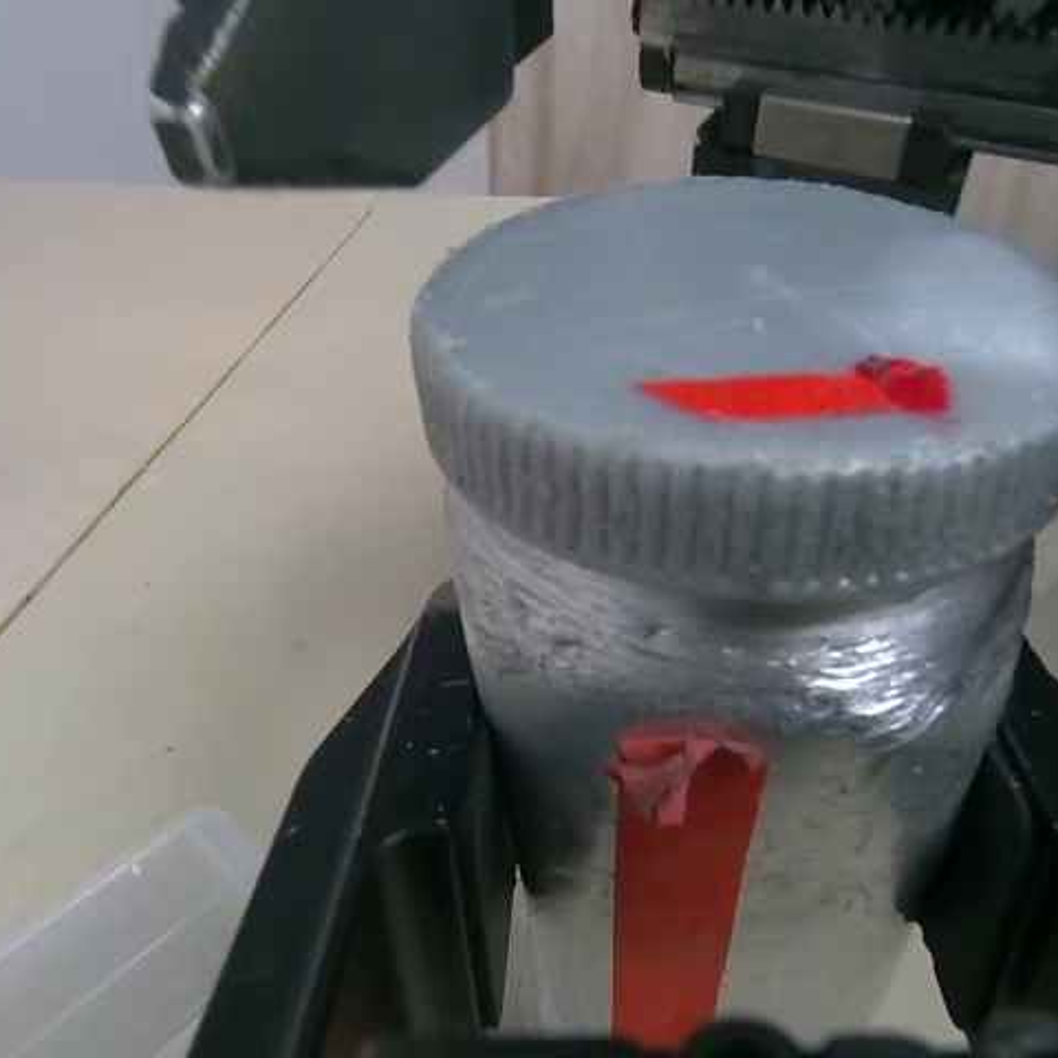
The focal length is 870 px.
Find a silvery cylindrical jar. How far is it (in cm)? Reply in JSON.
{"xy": [675, 571], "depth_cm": 5.1}
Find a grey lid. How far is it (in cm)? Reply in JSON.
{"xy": [605, 292], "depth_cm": 6.0}
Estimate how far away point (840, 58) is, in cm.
8.4
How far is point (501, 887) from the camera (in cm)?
7.1
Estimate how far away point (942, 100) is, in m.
0.083
